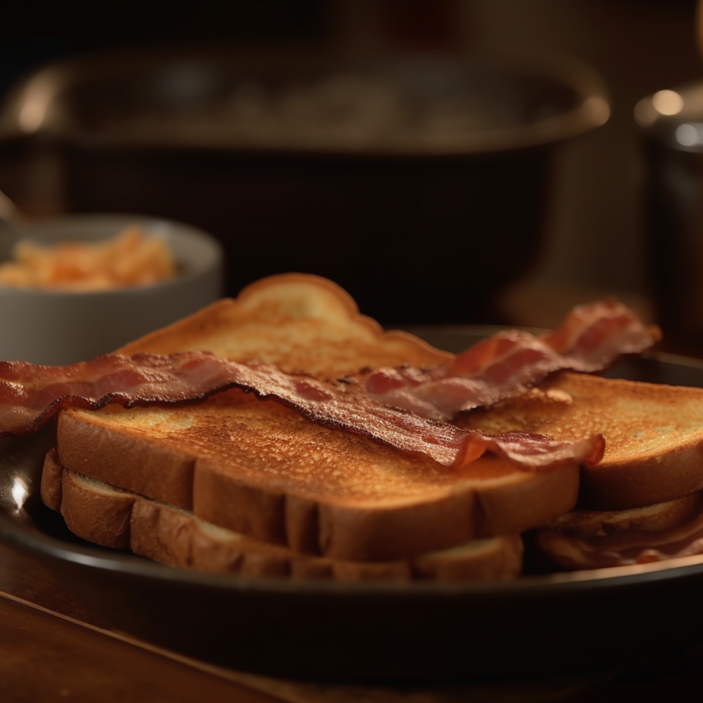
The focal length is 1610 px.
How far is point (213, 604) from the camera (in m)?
0.330
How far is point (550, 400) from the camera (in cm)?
43.8
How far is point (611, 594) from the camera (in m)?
0.327
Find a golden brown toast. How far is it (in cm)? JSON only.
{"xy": [300, 452], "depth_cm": 39.4}
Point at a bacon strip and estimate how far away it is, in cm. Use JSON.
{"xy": [514, 362], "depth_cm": 44.3}
